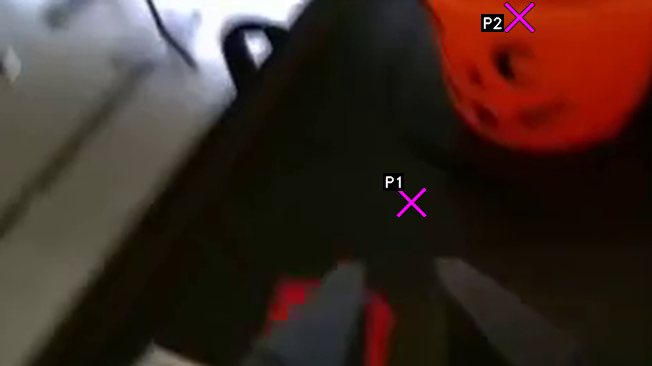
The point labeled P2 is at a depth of 40.5 cm.
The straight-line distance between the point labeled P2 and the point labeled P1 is 15.6 cm.
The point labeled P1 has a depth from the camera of 49.7 cm.
